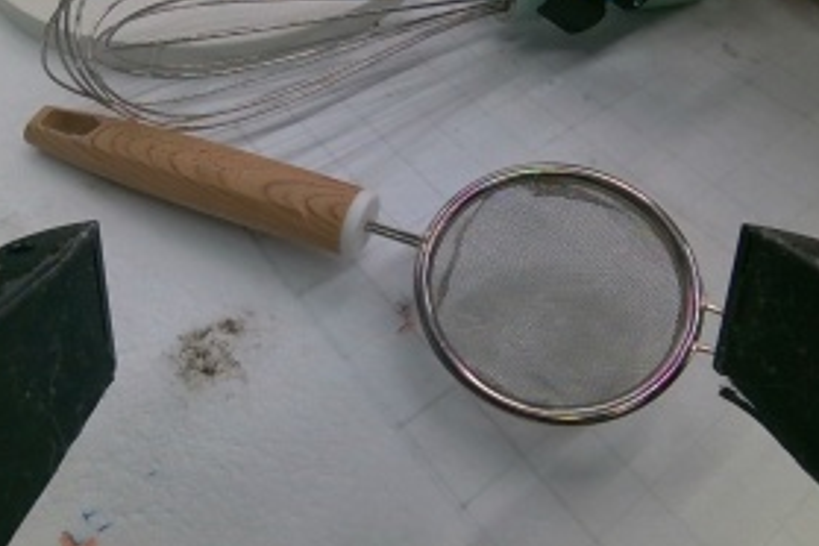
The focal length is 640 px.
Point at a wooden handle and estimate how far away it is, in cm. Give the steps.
Position in the image: (212, 177)
Edge pixels: (189, 206), (209, 142)
Size in the image = √((209 - 189)² + (206 - 142)²) = 67 px
True size ≈ 2.0 cm
Distance = focal length · true size / size in the image = 640 · 2.0 / 67 = 19.1 cm
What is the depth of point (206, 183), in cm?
18.7
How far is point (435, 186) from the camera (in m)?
0.212
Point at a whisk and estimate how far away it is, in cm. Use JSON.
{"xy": [268, 16], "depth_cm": 25.0}
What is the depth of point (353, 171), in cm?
21.5
